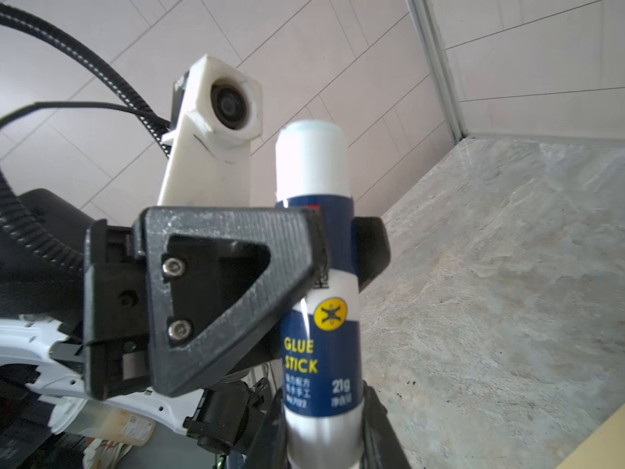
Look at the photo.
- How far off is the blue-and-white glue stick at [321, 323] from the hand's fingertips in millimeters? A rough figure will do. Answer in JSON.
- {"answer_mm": 40}
